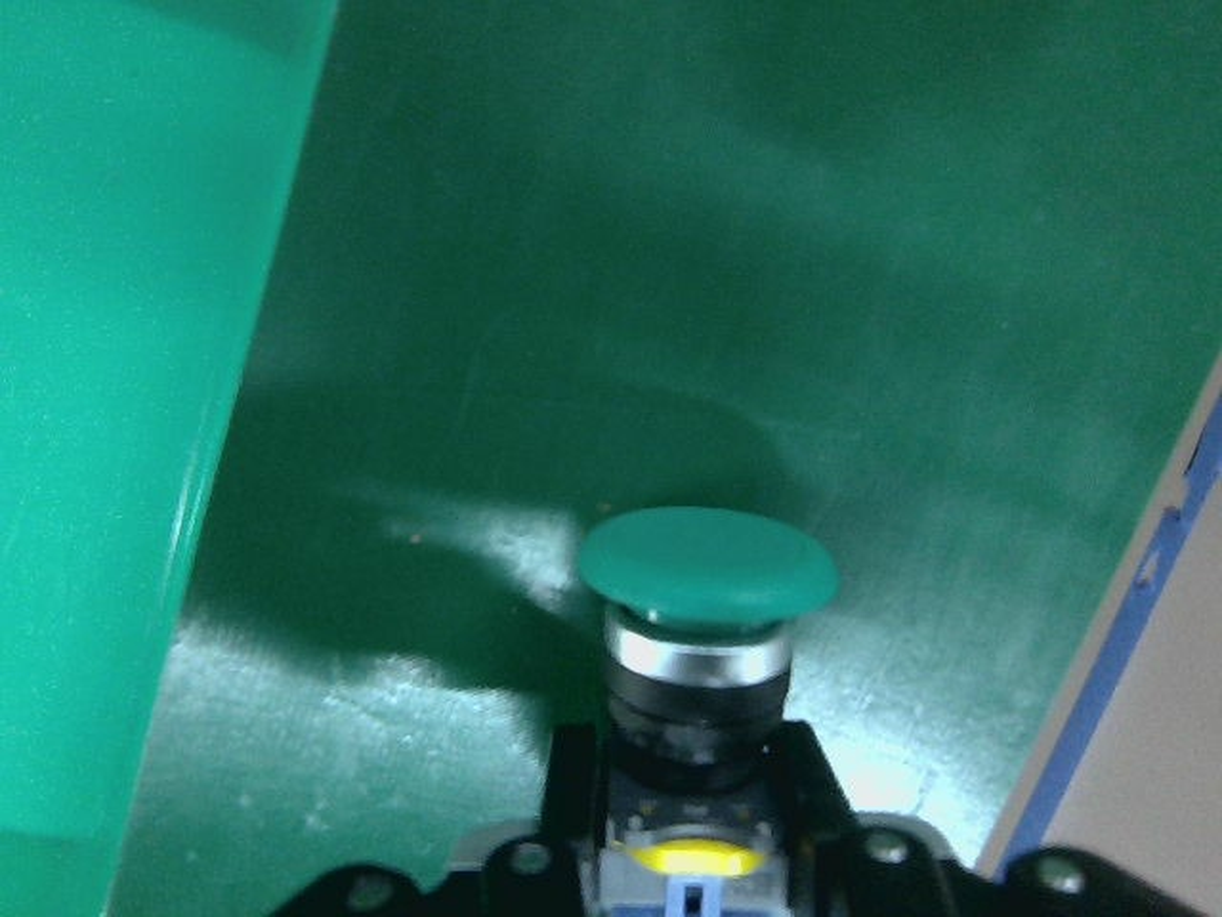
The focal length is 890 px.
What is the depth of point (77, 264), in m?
0.189
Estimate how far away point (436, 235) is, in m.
0.131
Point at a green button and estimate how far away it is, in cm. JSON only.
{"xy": [684, 564], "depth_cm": 13.2}
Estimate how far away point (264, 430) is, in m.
0.134
